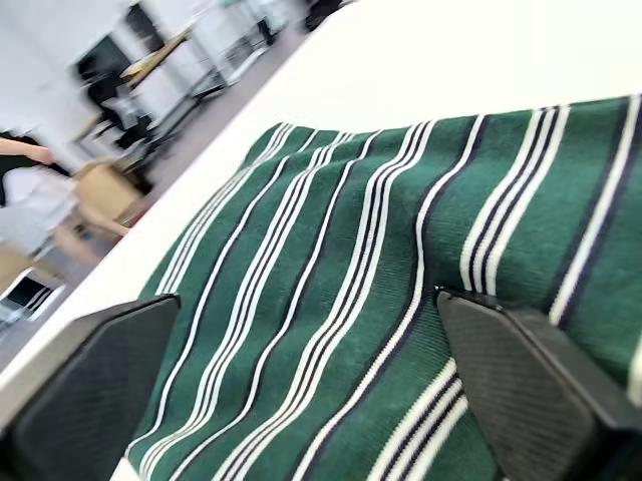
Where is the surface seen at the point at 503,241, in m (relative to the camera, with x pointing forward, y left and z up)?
(0.094, -0.057, 0.006)

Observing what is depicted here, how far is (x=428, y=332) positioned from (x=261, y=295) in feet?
0.276

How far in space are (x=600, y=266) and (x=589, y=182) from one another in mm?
28

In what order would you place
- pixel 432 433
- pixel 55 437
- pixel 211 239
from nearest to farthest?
pixel 55 437, pixel 432 433, pixel 211 239

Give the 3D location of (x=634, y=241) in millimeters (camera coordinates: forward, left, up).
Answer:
(83, -87, 6)

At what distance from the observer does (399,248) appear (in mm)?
119

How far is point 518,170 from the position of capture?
106 mm

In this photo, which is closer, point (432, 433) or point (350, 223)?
point (432, 433)

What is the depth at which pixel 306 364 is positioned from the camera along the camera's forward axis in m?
0.125

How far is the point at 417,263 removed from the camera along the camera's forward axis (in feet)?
0.371

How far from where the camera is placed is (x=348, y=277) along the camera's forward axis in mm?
132

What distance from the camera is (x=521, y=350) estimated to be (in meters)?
0.062

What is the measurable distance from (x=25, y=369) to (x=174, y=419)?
115 mm

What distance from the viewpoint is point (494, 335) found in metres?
0.071

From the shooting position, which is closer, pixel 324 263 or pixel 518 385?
pixel 518 385

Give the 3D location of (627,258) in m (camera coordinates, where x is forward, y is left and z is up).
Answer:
(0.082, -0.084, 0.001)

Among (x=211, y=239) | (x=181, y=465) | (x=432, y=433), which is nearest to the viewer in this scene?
(x=432, y=433)

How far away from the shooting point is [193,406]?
148 mm

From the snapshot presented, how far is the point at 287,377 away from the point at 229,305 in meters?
0.055

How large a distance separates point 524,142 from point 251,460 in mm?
154

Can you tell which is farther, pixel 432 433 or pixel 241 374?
pixel 241 374

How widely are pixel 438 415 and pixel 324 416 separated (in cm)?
3.9

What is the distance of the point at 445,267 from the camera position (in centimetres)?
10.5
